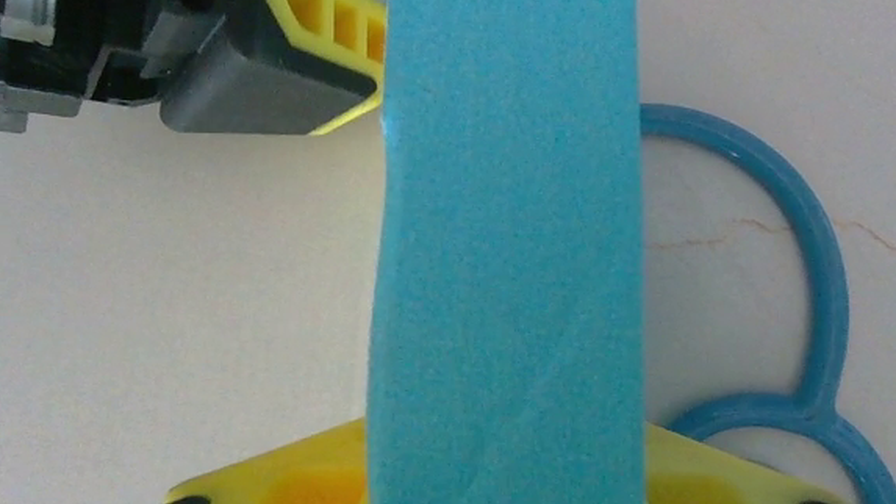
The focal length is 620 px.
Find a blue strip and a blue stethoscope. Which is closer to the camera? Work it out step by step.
Blue strip: pixel (504, 404), depth ≈ 5.5 cm
Blue stethoscope: pixel (806, 412), depth ≈ 16.2 cm
Depths: 5.5 < 16.2
Closer: blue strip
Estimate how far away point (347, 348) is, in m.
0.199
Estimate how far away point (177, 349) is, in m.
0.214
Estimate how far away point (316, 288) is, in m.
0.205
